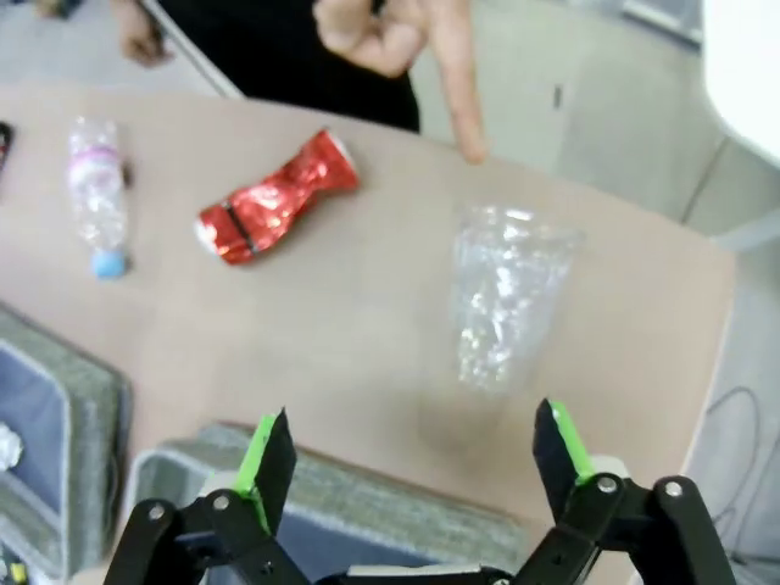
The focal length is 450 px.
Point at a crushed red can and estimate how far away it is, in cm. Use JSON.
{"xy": [274, 201], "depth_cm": 31.0}
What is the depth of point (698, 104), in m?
1.169
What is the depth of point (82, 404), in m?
0.294
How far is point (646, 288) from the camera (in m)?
0.307
